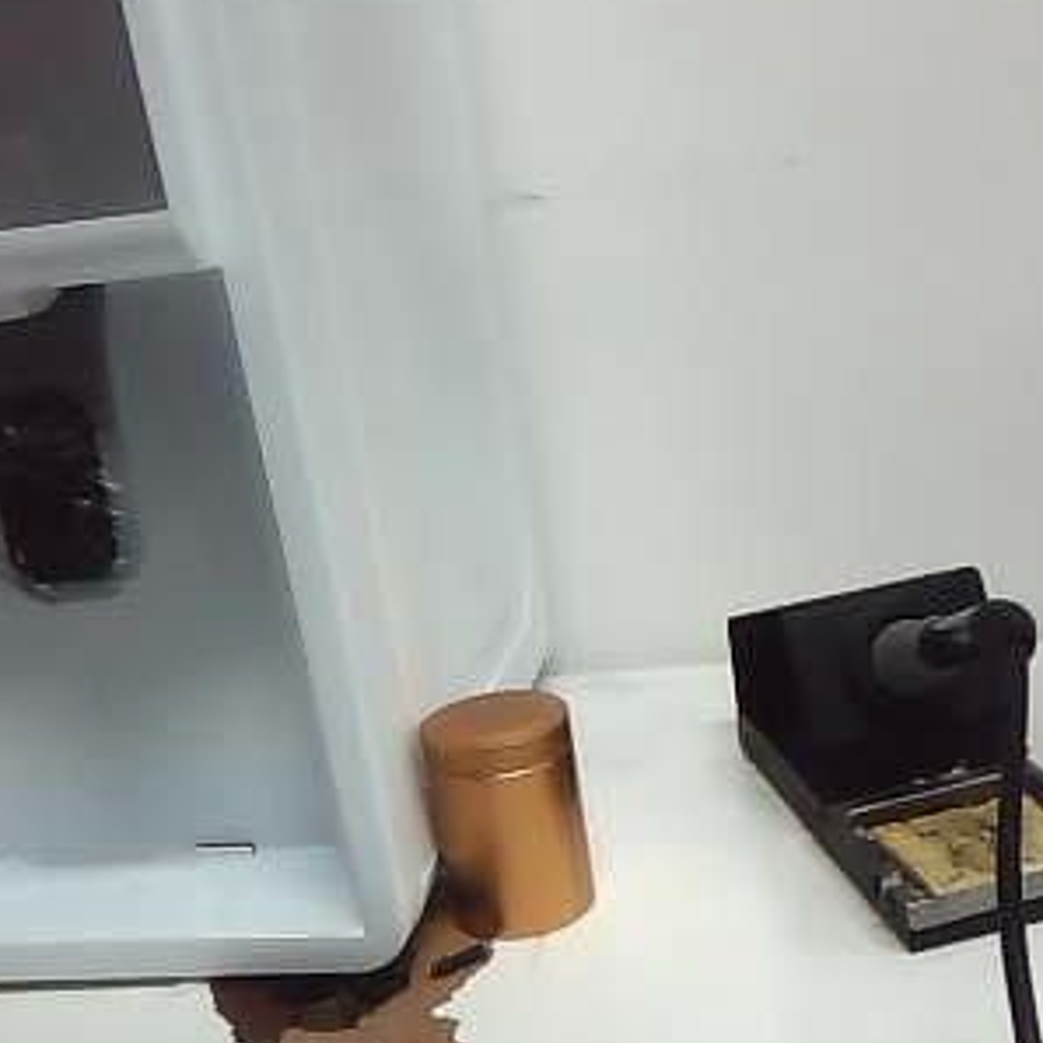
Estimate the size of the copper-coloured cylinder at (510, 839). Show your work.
Real span: about 7.5 cm
Edge pixels: (489, 694), (524, 936)
Span in the image = sqrt((524 - 489)^2 + (936 - 694)^2) = 245 px
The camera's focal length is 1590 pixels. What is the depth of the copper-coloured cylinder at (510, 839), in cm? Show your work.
Depth = focal length * real span / span in the image = 1590 * 7.5 / 245 = 48.7 cm
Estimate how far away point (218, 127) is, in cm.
37.4
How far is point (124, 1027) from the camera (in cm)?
46.7
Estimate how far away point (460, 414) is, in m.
0.543
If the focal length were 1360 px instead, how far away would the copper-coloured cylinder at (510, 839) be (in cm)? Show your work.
Depth = focal length * real span / span in the image = 1360 * 7.5 / 245 = 41.6 cm
